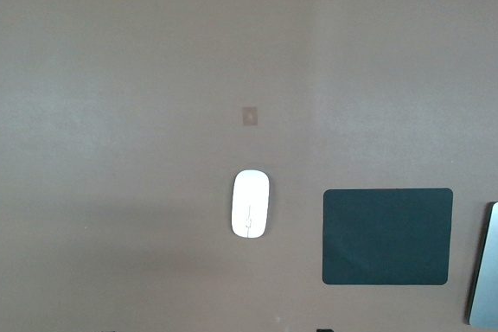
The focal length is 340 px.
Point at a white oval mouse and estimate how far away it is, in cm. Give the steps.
Pixel: (251, 188)
Edge pixels: (247, 237), (252, 169)
Span in the image = sqrt((252 - 247)^2 + (237 - 169)^2) = 68 px
Physical span: about 11.3 cm
Depth = focal length * physical span / span in the image = 340 * 11.3 / 68 = 56.5 cm
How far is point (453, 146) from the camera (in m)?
0.527
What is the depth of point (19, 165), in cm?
58.7
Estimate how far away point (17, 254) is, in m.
0.610
